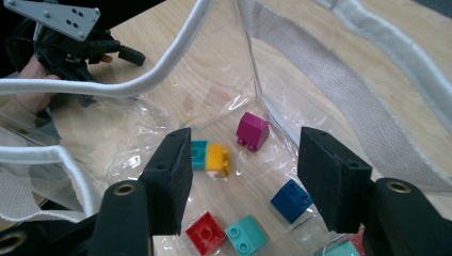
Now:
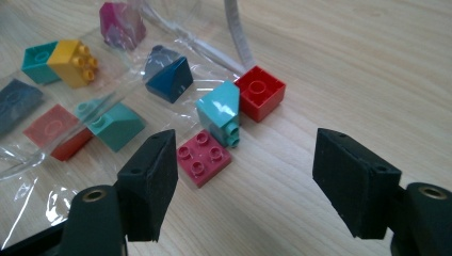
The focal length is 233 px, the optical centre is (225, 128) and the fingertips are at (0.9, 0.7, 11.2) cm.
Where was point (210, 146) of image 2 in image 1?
out of view
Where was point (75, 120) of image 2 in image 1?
[222, 232]
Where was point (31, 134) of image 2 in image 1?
[191, 236]
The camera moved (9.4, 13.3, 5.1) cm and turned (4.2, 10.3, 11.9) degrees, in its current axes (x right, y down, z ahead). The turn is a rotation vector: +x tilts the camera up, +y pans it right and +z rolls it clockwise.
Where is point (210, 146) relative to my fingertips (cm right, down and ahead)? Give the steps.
Same point in image 1: out of view, so can't triangulate
Depth by eye ~ 16.6 cm
Right of the camera = (x - centre x) * depth / focal length = (210 - 225) * 16.6 / 233 = -1.1 cm
Down from the camera = (y - centre y) * depth / focal length = (146 - 128) * 16.6 / 233 = 1.3 cm
From the fingertips = (right, down, depth) - fingertips = (-1.1, 1.3, 16.6) - (0.9, 0.7, 11.2) = (-2.0, 0.6, 5.4) cm
Is that point where the fingertips would close? no
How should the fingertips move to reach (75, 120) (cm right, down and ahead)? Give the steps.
Same point in image 1: (222, 232)
Lens distortion: small
Without the rotation = (222, 232) rotated by (-4.2, -10.3, -11.9) degrees = (204, 257)
Shift in y = 257 - 120 = 137 px
Pixels from centre = 257 - 128 = 129 px
Depth = (focal length * move down - pixels from centre * move ahead) / shift = (233 * 13.3 - 129 * 5.1) / 137 = (3098.9 - 657.9) / 137 = 2441 / 137 = 17.8 cm
Right of the camera = (x - centre x) * depth / focal length = (75 - 225) * 17.8 / 233 = -11.5 cm
Down from the camera = (y - centre y) * depth / focal length = (120 - 128) * 17.8 / 233 = -0.6 cm
From the fingertips = (right, down, depth) - fingertips = (-11.5, -0.6, 17.8) - (0.9, 0.7, 11.2) = (-12.4, -1.3, 6.6) cm
Is that point where the fingertips would close? no
